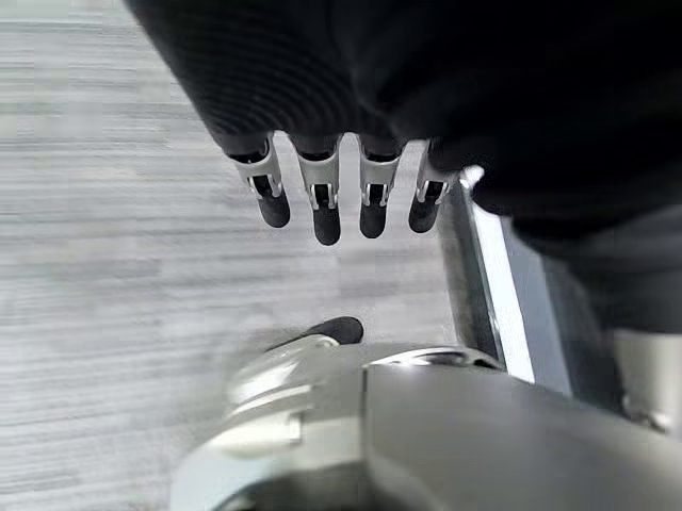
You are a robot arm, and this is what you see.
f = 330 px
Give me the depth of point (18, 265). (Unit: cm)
Roughly 47.0 cm
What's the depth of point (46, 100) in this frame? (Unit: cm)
Roughly 51.6 cm
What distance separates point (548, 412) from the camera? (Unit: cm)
Roughly 9.8 cm
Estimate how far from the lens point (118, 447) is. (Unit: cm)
Roughly 45.4 cm
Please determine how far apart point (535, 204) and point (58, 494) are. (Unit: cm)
Roughly 62.8 cm
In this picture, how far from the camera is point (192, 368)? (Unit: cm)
Roughly 49.2 cm
